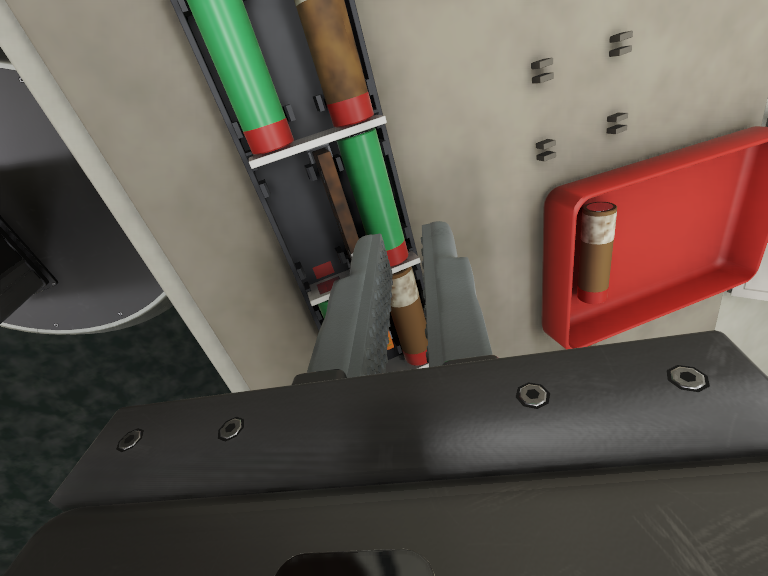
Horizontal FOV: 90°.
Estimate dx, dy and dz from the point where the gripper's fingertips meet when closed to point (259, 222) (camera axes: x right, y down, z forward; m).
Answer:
(-0.070, -0.017, 0.035)

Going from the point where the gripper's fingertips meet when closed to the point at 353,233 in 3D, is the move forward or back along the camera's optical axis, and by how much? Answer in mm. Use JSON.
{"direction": "forward", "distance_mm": 31}

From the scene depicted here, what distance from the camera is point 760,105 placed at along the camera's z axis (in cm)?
25.3

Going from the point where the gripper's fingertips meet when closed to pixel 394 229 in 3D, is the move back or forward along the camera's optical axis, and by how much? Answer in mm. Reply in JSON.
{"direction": "forward", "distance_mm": 36}

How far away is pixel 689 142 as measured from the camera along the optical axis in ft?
0.81

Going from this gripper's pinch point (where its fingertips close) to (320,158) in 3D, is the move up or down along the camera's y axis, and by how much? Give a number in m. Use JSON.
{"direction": "up", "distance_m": 0.040}

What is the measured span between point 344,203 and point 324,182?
1.3 cm

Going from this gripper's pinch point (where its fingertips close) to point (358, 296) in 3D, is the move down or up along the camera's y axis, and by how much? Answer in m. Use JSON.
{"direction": "down", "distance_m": 0.017}

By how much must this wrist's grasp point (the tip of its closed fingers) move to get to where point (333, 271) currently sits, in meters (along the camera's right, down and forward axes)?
(-0.036, 0.006, 0.054)

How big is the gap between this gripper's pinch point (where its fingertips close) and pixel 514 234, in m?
0.11

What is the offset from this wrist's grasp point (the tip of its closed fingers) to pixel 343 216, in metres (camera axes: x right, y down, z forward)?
(-0.028, -0.018, 0.025)

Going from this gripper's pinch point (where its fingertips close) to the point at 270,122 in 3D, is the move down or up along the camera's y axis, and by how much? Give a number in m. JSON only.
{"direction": "up", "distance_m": 0.050}

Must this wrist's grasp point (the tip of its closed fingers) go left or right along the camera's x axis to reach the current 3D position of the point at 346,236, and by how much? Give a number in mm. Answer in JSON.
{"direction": "left", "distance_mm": 27}

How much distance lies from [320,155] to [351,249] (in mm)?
46

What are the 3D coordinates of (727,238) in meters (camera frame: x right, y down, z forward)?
(0.265, -0.038, 0.294)

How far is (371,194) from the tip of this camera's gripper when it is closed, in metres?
0.04

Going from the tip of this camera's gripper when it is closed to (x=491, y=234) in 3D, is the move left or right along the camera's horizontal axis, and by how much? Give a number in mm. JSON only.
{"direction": "right", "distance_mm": 56}

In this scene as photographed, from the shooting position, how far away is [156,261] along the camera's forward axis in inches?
7.36

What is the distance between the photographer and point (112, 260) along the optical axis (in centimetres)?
73.1
